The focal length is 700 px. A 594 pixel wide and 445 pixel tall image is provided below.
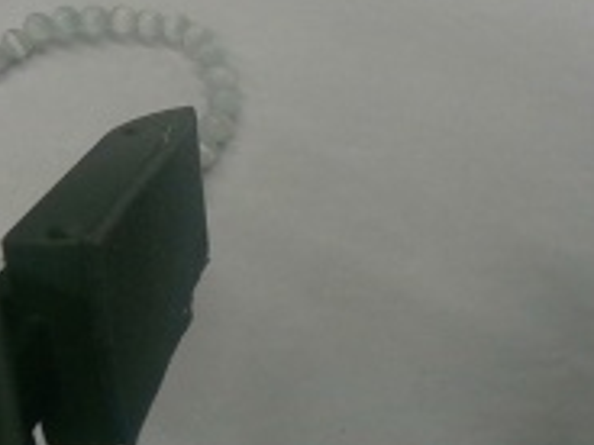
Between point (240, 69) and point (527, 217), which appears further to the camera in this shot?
point (240, 69)

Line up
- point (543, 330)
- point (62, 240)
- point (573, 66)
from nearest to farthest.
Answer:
point (62, 240)
point (543, 330)
point (573, 66)

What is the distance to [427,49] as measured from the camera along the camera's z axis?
0.480 ft

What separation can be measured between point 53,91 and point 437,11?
0.274 ft

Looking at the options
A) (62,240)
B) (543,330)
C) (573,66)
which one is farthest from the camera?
(573,66)

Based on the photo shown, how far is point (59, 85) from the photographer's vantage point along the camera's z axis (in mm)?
150

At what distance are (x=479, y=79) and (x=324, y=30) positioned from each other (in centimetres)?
3.5

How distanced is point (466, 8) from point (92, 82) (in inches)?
3.23

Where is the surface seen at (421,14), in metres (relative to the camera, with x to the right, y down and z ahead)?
(0.028, -0.046, 0.151)

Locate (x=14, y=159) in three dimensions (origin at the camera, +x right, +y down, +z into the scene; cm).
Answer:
(-5.4, -1.3, 14.4)

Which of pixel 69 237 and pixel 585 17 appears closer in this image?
pixel 69 237

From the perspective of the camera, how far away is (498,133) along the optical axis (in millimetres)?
136

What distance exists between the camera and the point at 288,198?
13.4 centimetres

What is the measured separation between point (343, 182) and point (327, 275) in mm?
19

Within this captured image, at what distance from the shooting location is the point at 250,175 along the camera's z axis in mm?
137

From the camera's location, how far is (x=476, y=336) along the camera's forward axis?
0.393 feet

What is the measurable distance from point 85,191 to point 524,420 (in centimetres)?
7.7

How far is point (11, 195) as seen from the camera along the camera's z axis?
0.460 feet

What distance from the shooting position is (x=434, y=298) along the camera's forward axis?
0.123m

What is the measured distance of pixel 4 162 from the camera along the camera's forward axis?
143 millimetres

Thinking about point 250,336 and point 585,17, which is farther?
point 585,17

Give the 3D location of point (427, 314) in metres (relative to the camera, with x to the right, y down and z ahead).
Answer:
(0.023, 0.016, 0.122)
